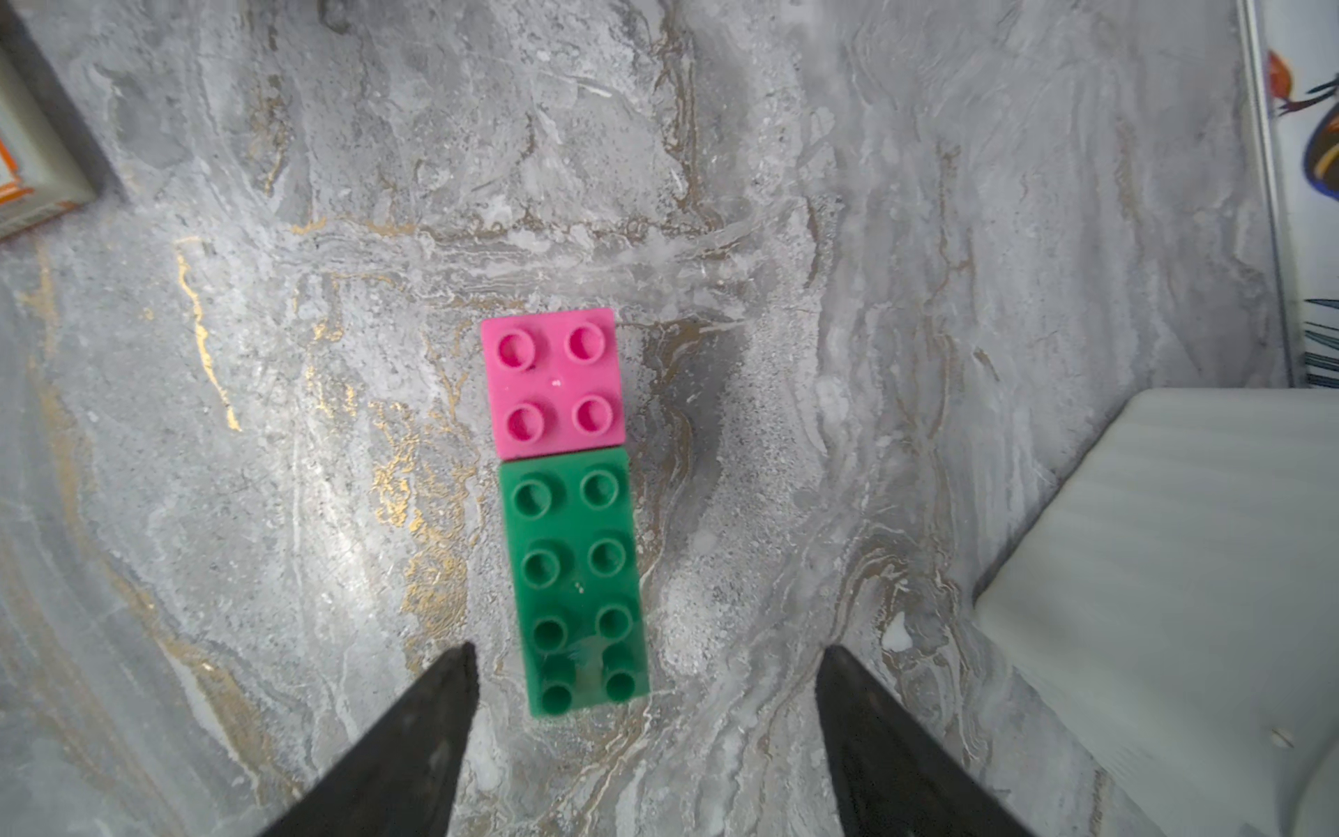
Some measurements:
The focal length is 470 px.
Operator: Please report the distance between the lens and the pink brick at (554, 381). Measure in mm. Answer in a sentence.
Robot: The pink brick at (554, 381) sits 113 millimetres from the camera.
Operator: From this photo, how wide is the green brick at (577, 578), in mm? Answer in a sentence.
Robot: A grasp on the green brick at (577, 578) requires a jaw opening of about 31 millimetres.
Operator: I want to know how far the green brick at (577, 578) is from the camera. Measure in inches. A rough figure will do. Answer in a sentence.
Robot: The green brick at (577, 578) appears at a camera distance of 5 inches.
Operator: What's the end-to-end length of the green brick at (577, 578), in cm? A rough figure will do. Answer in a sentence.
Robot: Measured end to end, the green brick at (577, 578) is approximately 6 centimetres.
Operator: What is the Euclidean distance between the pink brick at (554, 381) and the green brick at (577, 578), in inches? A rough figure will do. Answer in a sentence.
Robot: The Euclidean distance from the pink brick at (554, 381) to the green brick at (577, 578) measures 2 inches.
